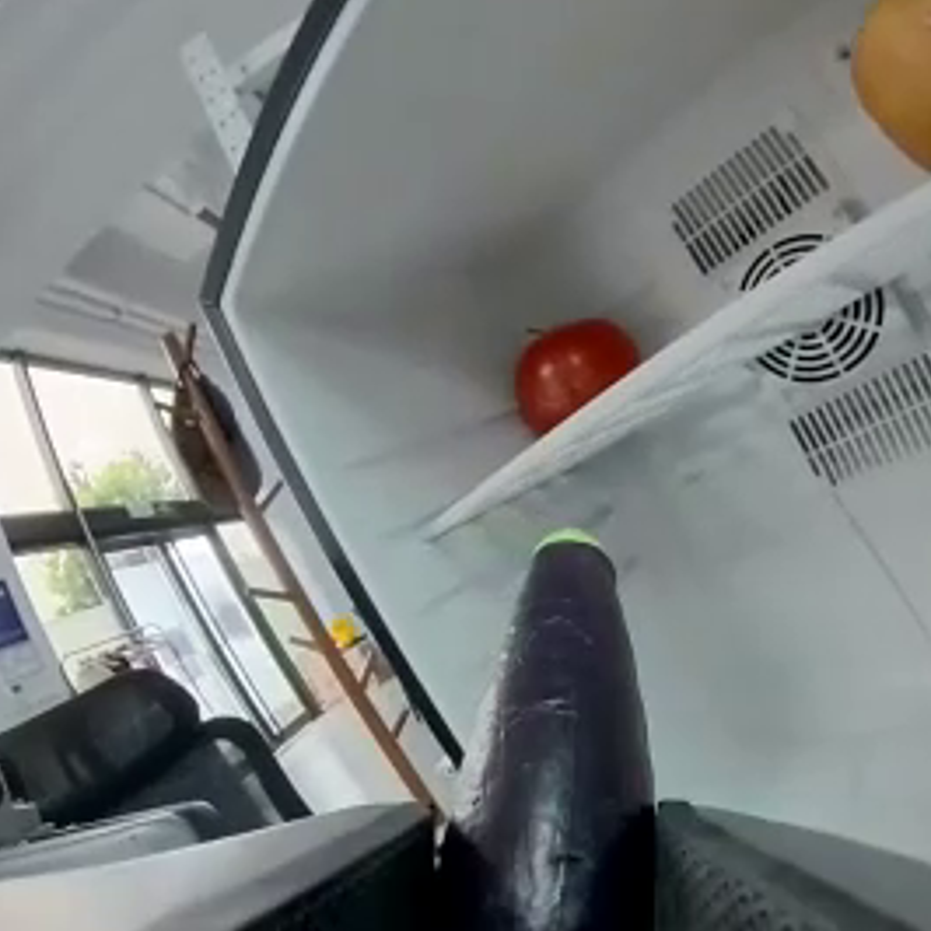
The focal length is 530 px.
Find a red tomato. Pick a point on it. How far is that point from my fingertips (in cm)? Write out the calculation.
Where the fingertips would meet: pixel (509, 791), depth ~ 10.7 cm
Red tomato: pixel (572, 376), depth ~ 29.1 cm
Ahead = object depth - fingertip depth = 29.1 - 10.7 = 18.4 cm
Right of the fingertips ~ 2.4 cm
Down from the fingertips ~ -14.7 cm
Total distance = sqrt(ahead**2 + right**2 + down**2) = sqrt(18.4**2 + 2.4**2 + (-14.7)**2) = 23.7 cm
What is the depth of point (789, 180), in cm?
23.5
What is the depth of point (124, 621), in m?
3.462
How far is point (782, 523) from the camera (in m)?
0.317
